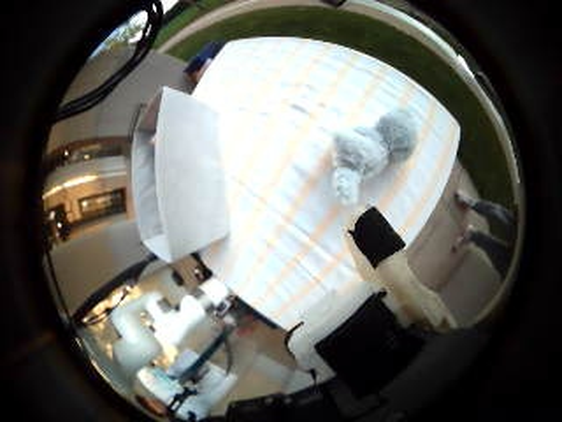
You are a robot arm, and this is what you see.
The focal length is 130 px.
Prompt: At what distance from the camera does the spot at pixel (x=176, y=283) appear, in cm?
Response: 221cm.

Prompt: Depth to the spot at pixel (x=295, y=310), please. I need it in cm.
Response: About 30cm.

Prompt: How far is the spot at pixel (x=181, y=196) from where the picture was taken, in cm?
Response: Approximately 20cm.

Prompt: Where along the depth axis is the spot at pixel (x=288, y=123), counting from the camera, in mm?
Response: I'd say 230mm.

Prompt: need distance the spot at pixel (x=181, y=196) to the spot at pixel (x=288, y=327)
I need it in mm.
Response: Around 461mm, point to point.

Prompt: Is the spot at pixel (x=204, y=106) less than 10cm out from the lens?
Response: no

